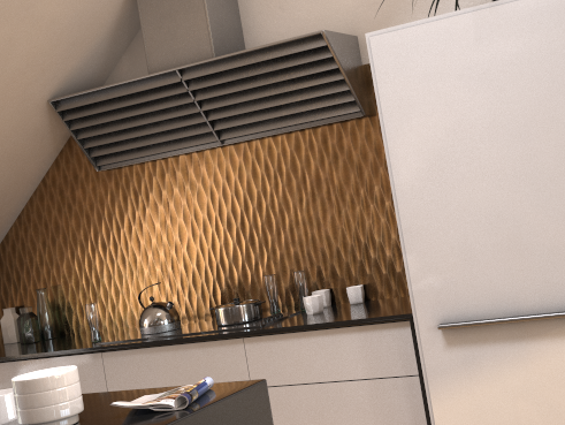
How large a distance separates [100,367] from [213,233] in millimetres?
865

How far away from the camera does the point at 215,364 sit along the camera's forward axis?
441cm

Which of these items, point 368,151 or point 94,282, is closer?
point 368,151

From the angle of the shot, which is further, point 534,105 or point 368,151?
point 368,151

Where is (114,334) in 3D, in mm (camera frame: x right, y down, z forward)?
(-843, 610, 5142)

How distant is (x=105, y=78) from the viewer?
5.28m

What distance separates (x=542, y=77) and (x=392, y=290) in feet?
4.83

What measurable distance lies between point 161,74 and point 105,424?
7.65ft

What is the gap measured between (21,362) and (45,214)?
3.13ft

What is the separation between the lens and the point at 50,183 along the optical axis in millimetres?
5524

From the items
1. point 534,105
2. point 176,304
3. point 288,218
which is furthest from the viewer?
point 176,304

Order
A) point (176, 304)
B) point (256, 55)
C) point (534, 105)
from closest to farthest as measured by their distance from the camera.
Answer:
point (534, 105) → point (256, 55) → point (176, 304)

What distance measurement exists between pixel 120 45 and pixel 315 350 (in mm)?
1966

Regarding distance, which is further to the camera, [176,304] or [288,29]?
[176,304]

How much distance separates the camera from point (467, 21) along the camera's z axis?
360 cm

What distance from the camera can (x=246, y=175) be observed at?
195 inches

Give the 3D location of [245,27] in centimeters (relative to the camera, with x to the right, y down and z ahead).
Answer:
(-18, -90, 490)

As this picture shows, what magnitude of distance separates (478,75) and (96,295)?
2.66 m

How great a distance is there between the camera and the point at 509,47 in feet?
11.6

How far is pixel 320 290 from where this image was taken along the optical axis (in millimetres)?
4803

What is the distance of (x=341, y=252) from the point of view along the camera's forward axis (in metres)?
4.75

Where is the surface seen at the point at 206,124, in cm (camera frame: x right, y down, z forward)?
(-37, -42, 491)

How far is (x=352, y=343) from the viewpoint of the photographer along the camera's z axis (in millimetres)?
4102
